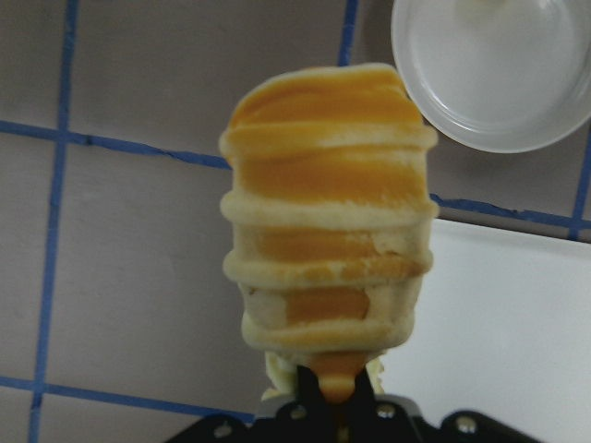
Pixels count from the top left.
- What's the camera's distance to the surface at 463,331, in cm? Just the number.
= 40.9
- is the surface at 362,207 closer than 5.8 cm to the camera
Write 1 for yes and 0 for no.
= 0
- From the camera, how far is the surface at 165,268, in cm? Just the number.
= 39.8
